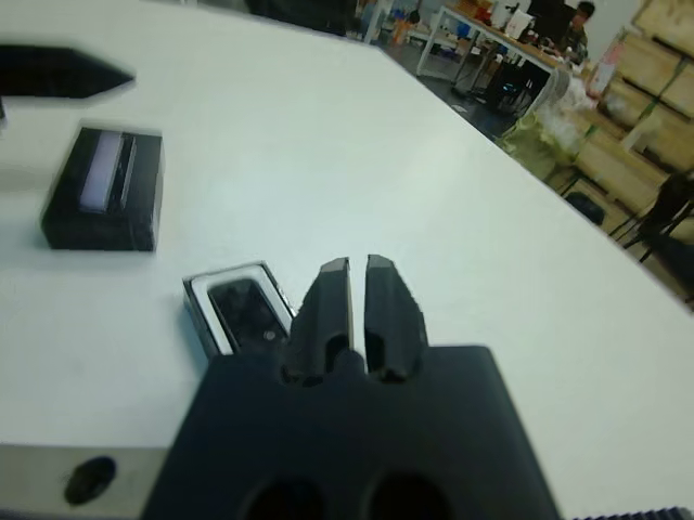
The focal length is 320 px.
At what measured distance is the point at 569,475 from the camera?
0.209 meters

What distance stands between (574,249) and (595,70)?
2589 mm

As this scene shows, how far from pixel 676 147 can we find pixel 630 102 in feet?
1.383

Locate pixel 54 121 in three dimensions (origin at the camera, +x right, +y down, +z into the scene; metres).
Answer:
(-0.237, -0.122, 0.244)

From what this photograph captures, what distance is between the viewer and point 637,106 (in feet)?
6.595

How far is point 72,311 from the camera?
16.3 centimetres

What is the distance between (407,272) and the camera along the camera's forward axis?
27.9cm

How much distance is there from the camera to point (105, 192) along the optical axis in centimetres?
18.5

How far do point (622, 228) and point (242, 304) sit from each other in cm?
244.1

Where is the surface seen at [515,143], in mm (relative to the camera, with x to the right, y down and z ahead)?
(990, -847, 2023)

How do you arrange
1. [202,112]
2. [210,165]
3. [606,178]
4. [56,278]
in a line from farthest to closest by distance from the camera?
[606,178] → [202,112] → [210,165] → [56,278]

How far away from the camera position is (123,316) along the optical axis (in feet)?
0.560

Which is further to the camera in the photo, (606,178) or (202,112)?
(606,178)

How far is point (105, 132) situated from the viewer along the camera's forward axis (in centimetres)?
21.3

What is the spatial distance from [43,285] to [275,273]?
0.404ft

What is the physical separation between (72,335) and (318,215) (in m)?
0.187

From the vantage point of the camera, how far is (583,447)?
227mm

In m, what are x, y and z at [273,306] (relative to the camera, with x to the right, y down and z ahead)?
(-0.048, 0.016, 0.184)

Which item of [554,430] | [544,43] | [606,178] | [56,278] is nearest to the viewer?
[56,278]

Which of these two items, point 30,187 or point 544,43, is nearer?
point 30,187

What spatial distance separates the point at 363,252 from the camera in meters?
0.275

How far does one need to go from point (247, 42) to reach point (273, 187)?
0.390 meters

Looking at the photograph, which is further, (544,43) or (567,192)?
(544,43)
